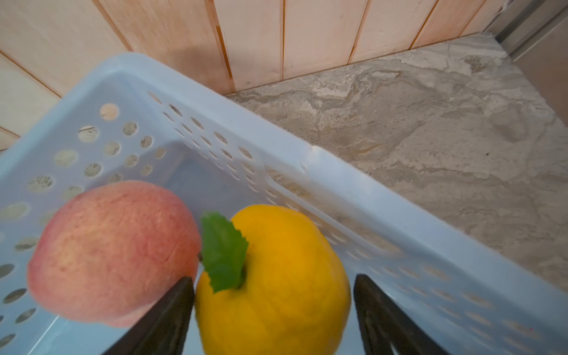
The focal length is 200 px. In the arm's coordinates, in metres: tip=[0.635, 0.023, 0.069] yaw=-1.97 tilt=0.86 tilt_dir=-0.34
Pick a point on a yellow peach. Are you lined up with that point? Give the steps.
Yellow peach: at (277, 294)
Going straight down, the gripper lands at: (274, 288)
Offset right in the image ~ 0.003 m
Offset up in the image ~ 0.001 m
Image right, in the arm's axes = (cos(yaw), sin(yaw)) = (cos(-1.97), sin(-1.97)) = (-0.389, -0.921)
Image up, in the arm's axes = (-sin(yaw), cos(yaw)) = (0.921, -0.389)
Move = offset right * image right + offset up * image up = 0.003 * (-0.389, -0.921) + 0.001 * (0.921, -0.389) = (0.000, -0.003) m
Target = tip + move = (0.635, 0.023) + (0.000, -0.003) = (0.635, 0.020) m
Distance to move = sqrt(0.000**2 + (-0.003)**2) = 0.003 m
Lined up (within 0.02 m)? 0.003 < 0.02, so yes
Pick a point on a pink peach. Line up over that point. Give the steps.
Pink peach: at (114, 248)
Going straight down, the gripper lands at: (274, 288)
Offset right in the image ~ -0.065 m
Offset up in the image ~ 0.015 m
Image right, in the arm's axes = (cos(yaw), sin(yaw)) = (cos(-1.97), sin(-1.97)) = (-0.389, -0.921)
Image up, in the arm's axes = (-sin(yaw), cos(yaw)) = (0.921, -0.389)
Move = offset right * image right + offset up * image up = -0.065 * (-0.389, -0.921) + 0.015 * (0.921, -0.389) = (0.039, 0.054) m
Target = tip + move = (0.635, 0.023) + (0.039, 0.054) = (0.674, 0.077) m
Distance to move = sqrt(0.039**2 + 0.054**2) = 0.067 m
Lined up to begin with (within 0.02 m)? 0.067 >= 0.02, so no
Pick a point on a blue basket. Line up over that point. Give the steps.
Blue basket: at (337, 172)
Going straight down, the gripper lands at: (274, 288)
Offset right in the image ~ 0.026 m
Offset up in the image ~ 0.040 m
Image right, in the arm's axes = (cos(yaw), sin(yaw)) = (cos(-1.97), sin(-1.97)) = (-0.389, -0.921)
Image up, in the arm's axes = (-sin(yaw), cos(yaw)) = (0.921, -0.389)
Move = offset right * image right + offset up * image up = 0.026 * (-0.389, -0.921) + 0.040 * (0.921, -0.389) = (0.027, -0.040) m
Target = tip + move = (0.635, 0.023) + (0.027, -0.040) = (0.662, -0.017) m
Distance to move = sqrt(0.027**2 + (-0.040)**2) = 0.048 m
Lined up to begin with (within 0.02 m)? 0.048 >= 0.02, so no
